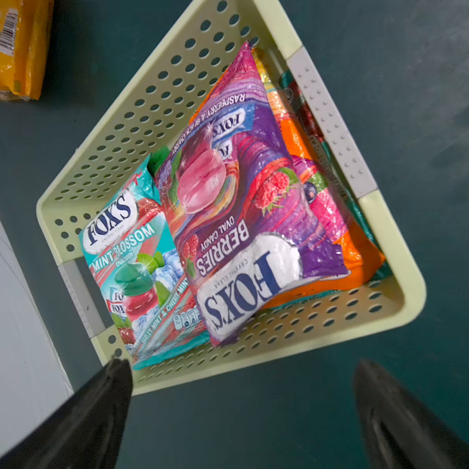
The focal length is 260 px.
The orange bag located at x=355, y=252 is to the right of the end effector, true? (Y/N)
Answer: Y
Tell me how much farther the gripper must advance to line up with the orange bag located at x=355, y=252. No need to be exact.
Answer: 0.08 m from the fingertips.
